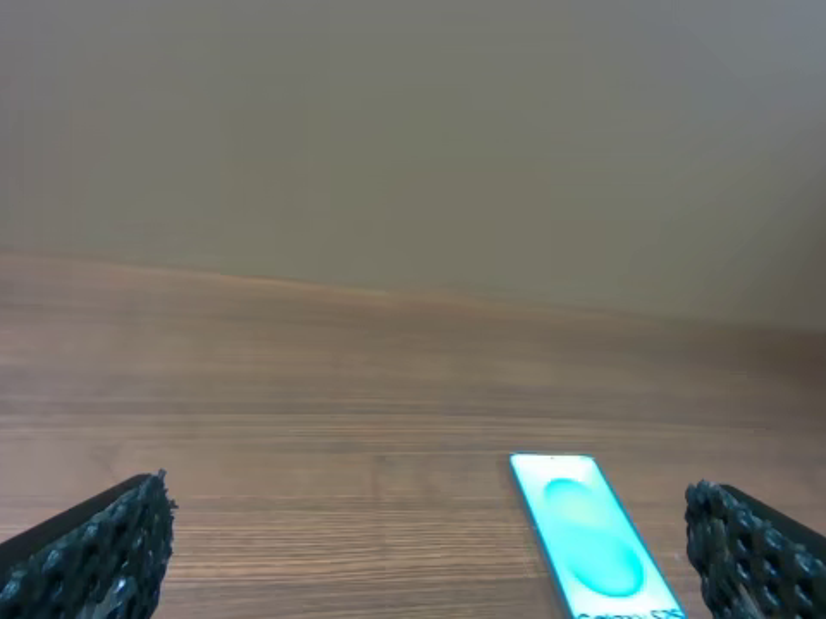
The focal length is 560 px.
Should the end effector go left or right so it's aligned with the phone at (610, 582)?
Right.
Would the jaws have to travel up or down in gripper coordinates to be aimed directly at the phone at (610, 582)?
Down.
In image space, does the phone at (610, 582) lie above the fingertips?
No.
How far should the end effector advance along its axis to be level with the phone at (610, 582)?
15 centimeters.
